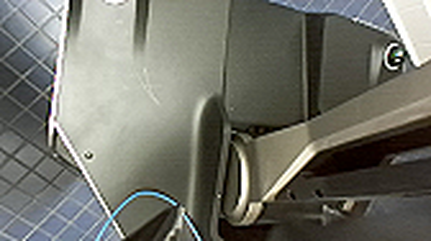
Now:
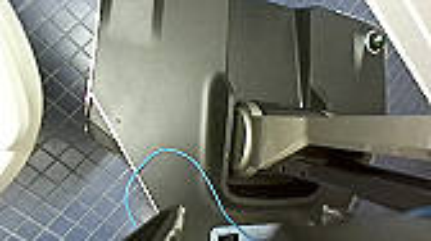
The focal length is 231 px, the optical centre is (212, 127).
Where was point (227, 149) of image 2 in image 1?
[219, 190]
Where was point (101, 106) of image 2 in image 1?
[67, 139]
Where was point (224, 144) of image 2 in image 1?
[216, 184]
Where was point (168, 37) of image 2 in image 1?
[152, 51]
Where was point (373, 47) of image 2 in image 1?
[391, 62]
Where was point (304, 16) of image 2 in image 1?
[316, 23]
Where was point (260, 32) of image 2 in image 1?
[264, 42]
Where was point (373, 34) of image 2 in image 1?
[393, 47]
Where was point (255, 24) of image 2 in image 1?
[259, 32]
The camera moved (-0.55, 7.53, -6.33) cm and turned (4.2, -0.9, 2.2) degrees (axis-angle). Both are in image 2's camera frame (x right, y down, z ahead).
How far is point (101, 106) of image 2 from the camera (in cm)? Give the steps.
Match in image 1: (67, 139)
Lens distortion: small
Corrected for the turn = (67, 139) rotated by (-4.2, 0.9, -2.2) degrees = (72, 161)
Shift in y = 161 - 106 = 55 px
Pixels from centre = 161 - 127 = 34 px
Depth = (focal length * move down - pixels from centre * move ahead) / shift = (231 * 7.53 - 34 * (-6.33)) / 55 = (1739.43 - (-215.22)) / 55 = 1954.65 / 55 = 35.5 cm
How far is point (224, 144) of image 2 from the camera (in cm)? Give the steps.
Match in image 1: (216, 184)
Lens distortion: small
Corrected for the turn = (216, 184) rotated by (-4.2, 0.9, -2.2) degrees = (222, 202)
Shift in y = 202 - 144 = 58 px
Pixels from centre = 202 - 127 = 75 px
Depth = (focal length * move down - pixels from centre * move ahead) / shift = (231 * 7.53 - 75 * (-6.33)) / 58 = (1739.43 - (-474.75)) / 58 = 2214.18 / 58 = 38.2 cm
